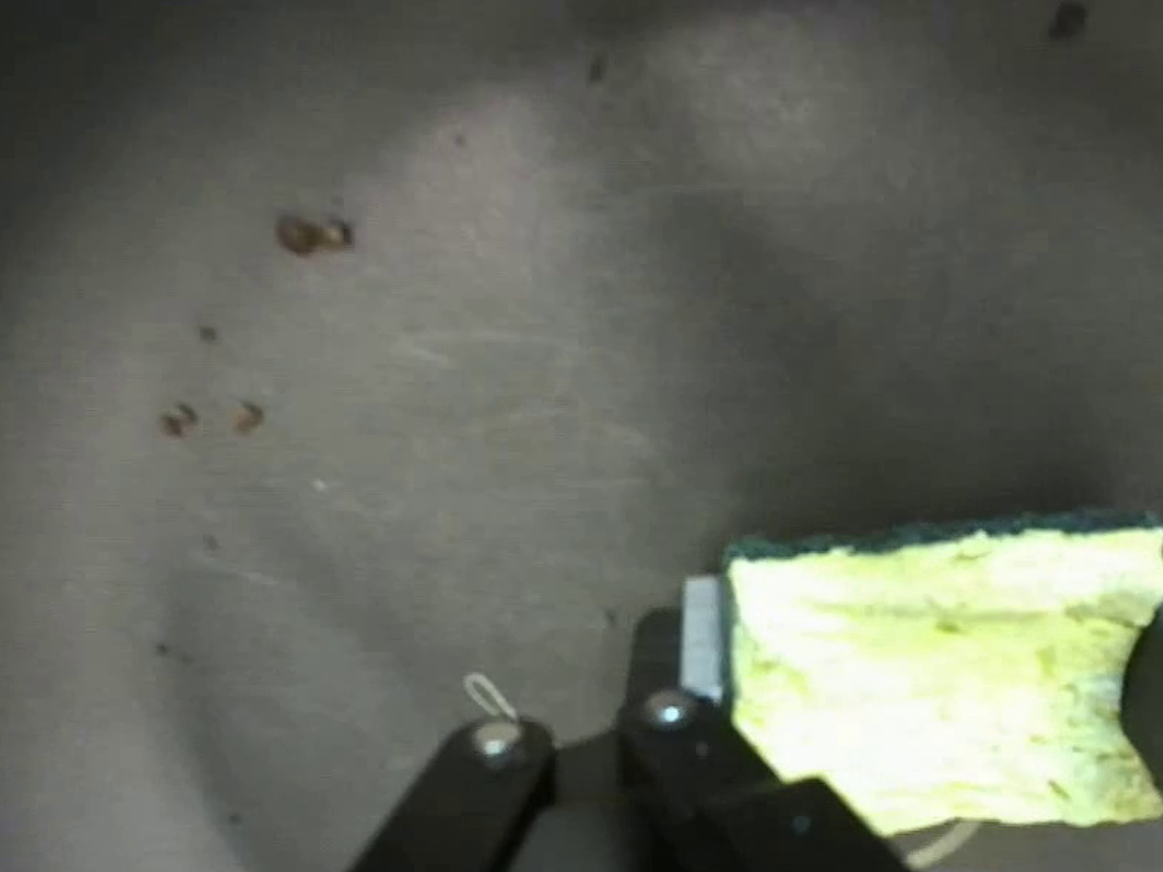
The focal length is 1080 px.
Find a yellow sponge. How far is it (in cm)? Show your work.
Position in the image: (955, 671)
Endpoints: (946, 529), (961, 821)
Span in pixels = √((961 − 946)² + (821 − 529)²) = 292 px
Actual span ≈ 4.5 cm
Distance = focal length × actual span / span in pixels = 1080 × 4.5 / 292 = 16.6 cm
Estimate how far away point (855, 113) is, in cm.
14.2
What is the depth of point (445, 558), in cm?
17.6
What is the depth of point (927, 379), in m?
0.158
